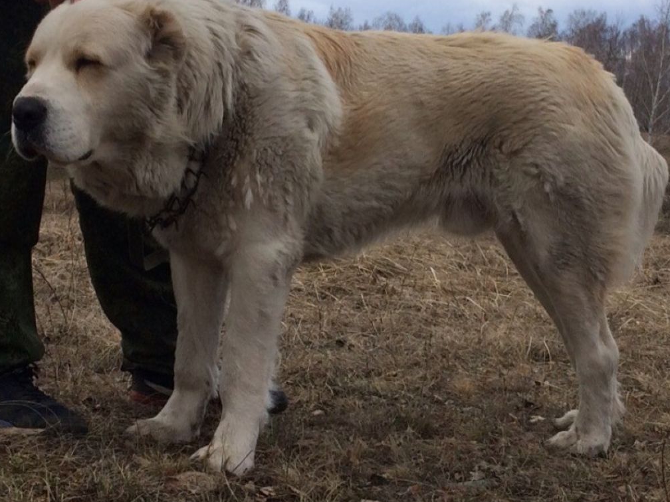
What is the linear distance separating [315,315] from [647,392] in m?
1.97

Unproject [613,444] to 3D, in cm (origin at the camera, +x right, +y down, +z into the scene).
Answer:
(106, 74, 329)

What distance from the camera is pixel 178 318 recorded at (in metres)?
3.17

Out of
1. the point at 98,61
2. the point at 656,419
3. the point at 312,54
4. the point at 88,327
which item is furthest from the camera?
the point at 88,327

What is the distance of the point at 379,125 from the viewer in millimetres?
3064

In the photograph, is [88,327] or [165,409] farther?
[88,327]

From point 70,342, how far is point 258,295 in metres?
1.81

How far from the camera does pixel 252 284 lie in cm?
278

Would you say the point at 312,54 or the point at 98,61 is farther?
the point at 312,54

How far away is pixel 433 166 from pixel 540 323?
2293mm

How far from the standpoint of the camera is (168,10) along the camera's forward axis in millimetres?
2652

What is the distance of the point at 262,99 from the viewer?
282 centimetres

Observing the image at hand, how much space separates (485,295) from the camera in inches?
231

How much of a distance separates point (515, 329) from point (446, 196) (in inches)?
76.3

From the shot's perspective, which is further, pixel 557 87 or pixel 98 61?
pixel 557 87

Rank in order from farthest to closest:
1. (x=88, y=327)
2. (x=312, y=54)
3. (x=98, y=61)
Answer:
(x=88, y=327)
(x=312, y=54)
(x=98, y=61)

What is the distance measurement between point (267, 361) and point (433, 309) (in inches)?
109

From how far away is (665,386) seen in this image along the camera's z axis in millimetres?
3987

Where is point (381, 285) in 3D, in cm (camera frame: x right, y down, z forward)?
(32, 24, 596)

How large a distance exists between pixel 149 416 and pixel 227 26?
5.02 ft

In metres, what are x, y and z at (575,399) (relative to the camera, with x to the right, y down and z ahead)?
(1.08, 0.67, 3.89)

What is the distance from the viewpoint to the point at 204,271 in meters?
3.11

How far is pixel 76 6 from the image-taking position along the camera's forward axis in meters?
2.55
